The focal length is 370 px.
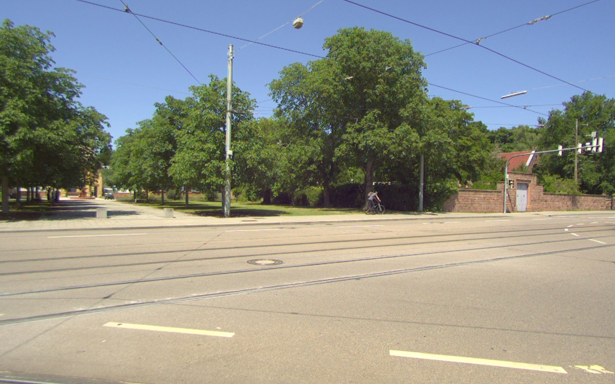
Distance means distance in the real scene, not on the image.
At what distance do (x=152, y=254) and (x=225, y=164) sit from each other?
14.7 metres

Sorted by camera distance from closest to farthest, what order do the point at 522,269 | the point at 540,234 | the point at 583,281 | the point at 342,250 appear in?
the point at 583,281
the point at 522,269
the point at 342,250
the point at 540,234

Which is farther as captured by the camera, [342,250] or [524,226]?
[524,226]

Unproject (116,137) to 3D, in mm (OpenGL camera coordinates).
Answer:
(-27332, 7513, -51884)

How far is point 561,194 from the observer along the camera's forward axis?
4470cm

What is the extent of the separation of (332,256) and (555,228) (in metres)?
13.6

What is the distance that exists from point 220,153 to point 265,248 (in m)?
15.9

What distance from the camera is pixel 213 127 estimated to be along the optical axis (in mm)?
23051

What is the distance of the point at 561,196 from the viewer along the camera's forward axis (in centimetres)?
4468

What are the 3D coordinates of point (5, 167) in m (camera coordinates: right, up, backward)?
(-14.55, 1.14, -17.20)

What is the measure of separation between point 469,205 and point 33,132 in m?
33.2

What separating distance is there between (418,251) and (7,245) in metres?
9.79

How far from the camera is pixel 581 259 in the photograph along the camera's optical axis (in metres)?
8.66

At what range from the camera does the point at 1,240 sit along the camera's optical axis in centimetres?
878

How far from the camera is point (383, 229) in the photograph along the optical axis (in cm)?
1473

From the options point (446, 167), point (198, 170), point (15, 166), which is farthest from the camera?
point (446, 167)

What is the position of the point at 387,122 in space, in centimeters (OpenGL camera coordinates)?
(655, 547, -3100)

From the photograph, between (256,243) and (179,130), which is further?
(179,130)

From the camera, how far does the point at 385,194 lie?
35865mm

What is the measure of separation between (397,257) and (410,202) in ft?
87.6

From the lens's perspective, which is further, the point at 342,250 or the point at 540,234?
the point at 540,234

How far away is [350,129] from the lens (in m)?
27.3

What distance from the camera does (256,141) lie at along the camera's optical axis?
75.2 ft
